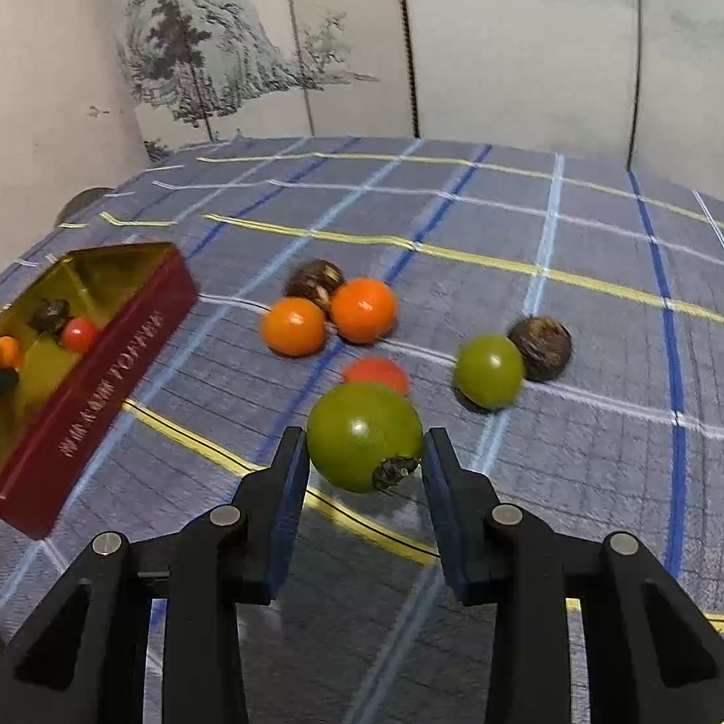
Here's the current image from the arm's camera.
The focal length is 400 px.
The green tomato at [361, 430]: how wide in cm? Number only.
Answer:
3.3
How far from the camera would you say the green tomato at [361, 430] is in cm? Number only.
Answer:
10.8
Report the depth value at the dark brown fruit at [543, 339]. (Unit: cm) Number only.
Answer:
20.1
